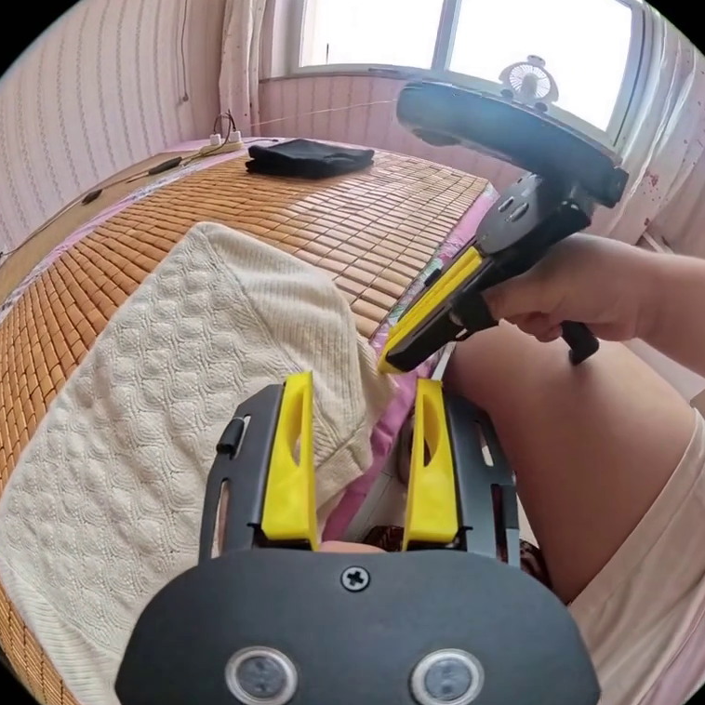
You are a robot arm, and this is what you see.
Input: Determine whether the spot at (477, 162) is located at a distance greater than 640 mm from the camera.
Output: yes
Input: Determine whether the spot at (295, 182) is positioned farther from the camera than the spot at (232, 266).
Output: yes
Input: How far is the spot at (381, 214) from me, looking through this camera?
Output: 470 mm
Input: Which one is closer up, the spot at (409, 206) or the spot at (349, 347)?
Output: the spot at (349, 347)
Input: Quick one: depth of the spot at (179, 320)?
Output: 210 mm
